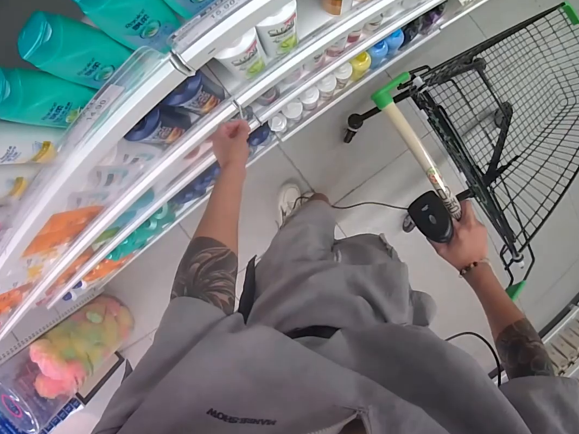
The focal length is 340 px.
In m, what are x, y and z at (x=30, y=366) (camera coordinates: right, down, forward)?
(-1.142, 0.686, 1.051)

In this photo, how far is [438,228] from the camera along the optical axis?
0.542m

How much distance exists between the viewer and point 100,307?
4.872ft

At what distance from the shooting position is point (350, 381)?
30.2 centimetres

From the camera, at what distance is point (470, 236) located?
1.752 feet

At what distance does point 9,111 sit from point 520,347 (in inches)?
26.48

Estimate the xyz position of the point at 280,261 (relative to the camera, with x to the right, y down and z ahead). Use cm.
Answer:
(-1.6, 8.3, 62.6)

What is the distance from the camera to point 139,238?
1.255m

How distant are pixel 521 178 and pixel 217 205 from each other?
0.940 m

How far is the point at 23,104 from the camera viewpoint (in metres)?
0.212

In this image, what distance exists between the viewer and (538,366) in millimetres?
336

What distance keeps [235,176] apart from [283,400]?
0.370 metres

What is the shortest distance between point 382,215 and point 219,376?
48.42 inches

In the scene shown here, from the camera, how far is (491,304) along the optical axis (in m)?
0.470

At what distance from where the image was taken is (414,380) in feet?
1.026

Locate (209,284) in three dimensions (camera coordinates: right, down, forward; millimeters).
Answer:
(-95, 81, 390)
